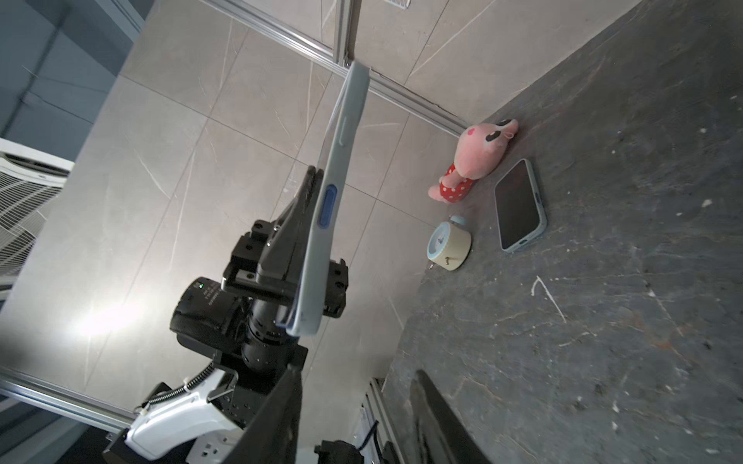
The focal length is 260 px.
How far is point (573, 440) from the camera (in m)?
0.231
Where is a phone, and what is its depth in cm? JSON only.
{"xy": [522, 218], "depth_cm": 38.8}
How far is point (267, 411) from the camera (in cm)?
7.1
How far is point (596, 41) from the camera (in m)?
0.399
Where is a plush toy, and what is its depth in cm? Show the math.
Position in the image: (483, 140)
Endpoints: (456, 148), (492, 170)
Apparent size = sqrt((492 - 456)**2 + (170 - 148)**2) = 42 px
Real size ~ 8.2 cm
Distance from the camera = focal length * real size / apparent size = 260 * 8.2 / 42 = 50.8 cm
